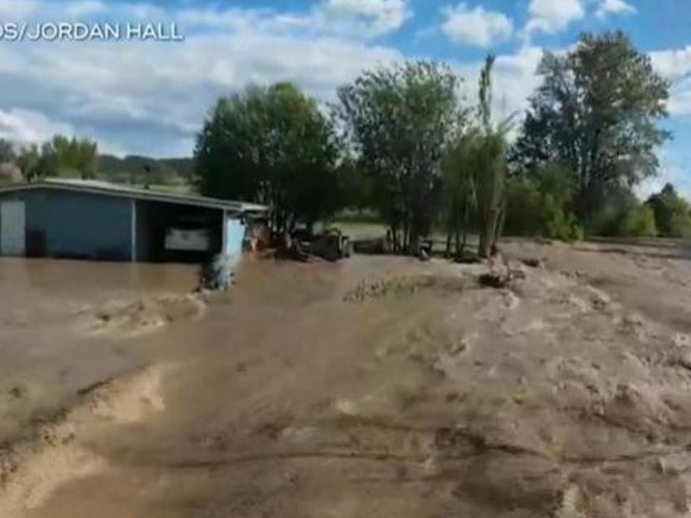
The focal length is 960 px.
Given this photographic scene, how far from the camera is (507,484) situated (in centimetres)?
853

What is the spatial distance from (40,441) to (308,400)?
11.2 ft

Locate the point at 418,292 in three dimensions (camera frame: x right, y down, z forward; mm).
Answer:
(1916, 876, 25129)

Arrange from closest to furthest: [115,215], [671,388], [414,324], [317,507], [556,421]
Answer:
[317,507], [556,421], [671,388], [414,324], [115,215]

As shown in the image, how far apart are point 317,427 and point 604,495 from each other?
10.7 feet

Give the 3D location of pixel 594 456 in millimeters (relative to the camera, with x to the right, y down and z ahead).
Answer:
(2460, 1956, 9397)

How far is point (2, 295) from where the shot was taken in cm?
2212

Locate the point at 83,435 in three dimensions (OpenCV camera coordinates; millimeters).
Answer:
(-2675, 1802, 9851)

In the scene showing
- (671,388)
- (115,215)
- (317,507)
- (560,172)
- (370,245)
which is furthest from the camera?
(560,172)

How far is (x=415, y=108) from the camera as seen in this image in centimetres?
4571

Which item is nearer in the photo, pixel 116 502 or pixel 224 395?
pixel 116 502

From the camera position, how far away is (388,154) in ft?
152

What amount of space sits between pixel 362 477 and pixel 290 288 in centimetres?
1766

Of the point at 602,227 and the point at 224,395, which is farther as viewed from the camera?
the point at 602,227

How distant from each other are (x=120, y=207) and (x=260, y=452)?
2529 centimetres

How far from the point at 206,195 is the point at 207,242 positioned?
11727mm

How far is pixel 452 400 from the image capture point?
11.7 metres

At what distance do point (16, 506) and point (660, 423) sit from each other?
690 centimetres

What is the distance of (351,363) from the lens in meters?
14.5

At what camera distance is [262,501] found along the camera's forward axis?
8147mm

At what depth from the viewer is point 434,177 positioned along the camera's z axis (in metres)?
46.5

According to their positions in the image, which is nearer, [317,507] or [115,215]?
[317,507]

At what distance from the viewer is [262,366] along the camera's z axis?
46.0 ft
